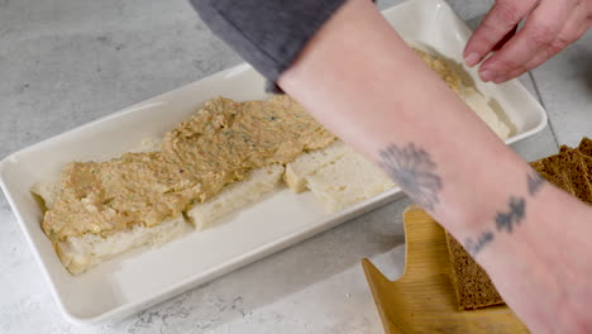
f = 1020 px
Operator: Along the viewing direction, how far away is the sliced white bread at 109,244? A rough figure will do.
Robot: roughly 72 centimeters
Operator: Estimate the camera's range to the surface at 301,87. A rough figure will do.
Robot: roughly 52 centimeters
Operator: Tell me: the surface at 467,189 or the dark rye bread slice at 471,280, which is nearer the camera?
Robot: the surface at 467,189
Operator: Estimate how far the surface at 332,166 lies from the sliced white bread at 109,244 in the physical scene. A rough figure will do.
Robot: roughly 17 centimeters
Operator: The surface at 74,179: less than 110 centimeters from camera? Reply YES or NO.
Robot: YES
Operator: Estimate the camera's range to the surface at 332,166. A rough figure will do.
Robot: roughly 76 centimeters
Operator: What distance separates the surface at 74,179 from the dark rye bread slice at 471,280? A rough figure will do.
Robot: roughly 29 centimeters
